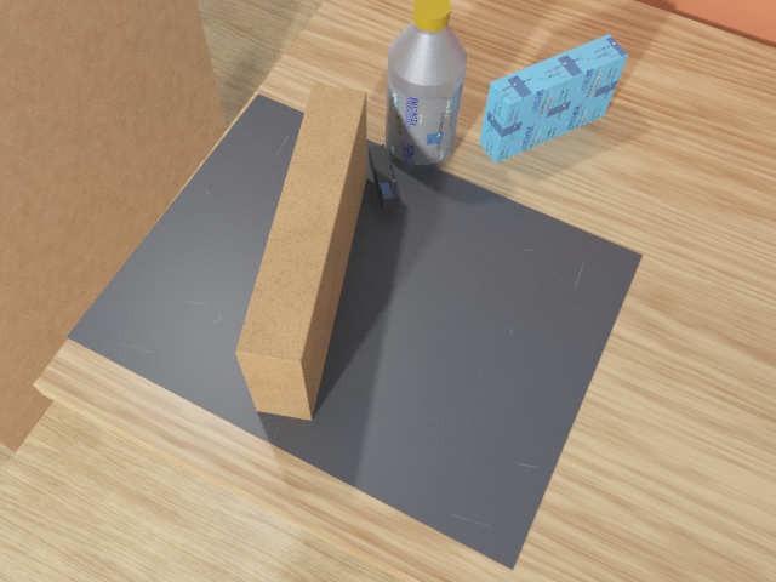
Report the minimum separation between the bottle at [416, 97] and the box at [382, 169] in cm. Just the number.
0.4
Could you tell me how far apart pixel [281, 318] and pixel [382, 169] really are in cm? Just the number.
24.0
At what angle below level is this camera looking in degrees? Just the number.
62
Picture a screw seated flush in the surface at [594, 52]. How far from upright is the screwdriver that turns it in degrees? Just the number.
0
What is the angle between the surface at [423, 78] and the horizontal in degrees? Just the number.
59
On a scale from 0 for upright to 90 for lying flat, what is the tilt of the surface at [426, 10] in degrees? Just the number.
89
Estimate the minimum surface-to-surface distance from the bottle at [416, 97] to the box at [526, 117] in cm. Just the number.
2.7
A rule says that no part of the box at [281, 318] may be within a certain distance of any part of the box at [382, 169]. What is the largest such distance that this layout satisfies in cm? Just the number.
0.6
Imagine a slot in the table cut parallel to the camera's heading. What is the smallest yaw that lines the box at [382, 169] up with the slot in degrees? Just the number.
16
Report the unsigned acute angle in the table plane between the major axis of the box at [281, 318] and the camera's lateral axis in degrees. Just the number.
80
